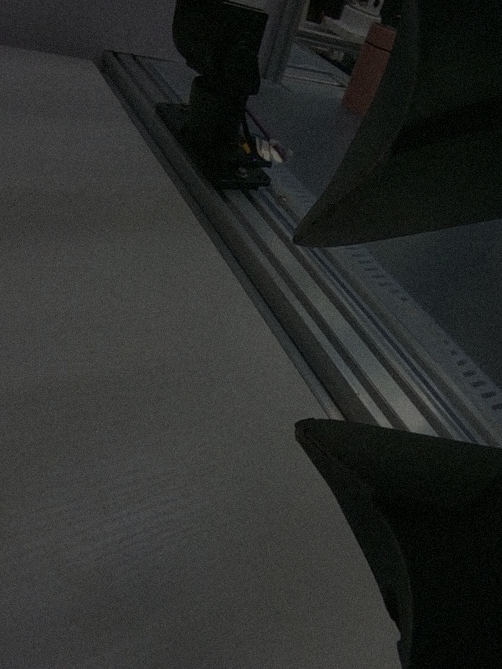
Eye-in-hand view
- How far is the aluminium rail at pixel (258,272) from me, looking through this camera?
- 0.389 meters.
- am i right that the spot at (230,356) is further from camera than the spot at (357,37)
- No.
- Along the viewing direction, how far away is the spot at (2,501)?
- 0.198 meters.
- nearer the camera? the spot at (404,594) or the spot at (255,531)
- The spot at (404,594).
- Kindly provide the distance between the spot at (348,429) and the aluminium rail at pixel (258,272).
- 0.267 meters.
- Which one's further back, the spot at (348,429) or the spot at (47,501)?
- The spot at (47,501).
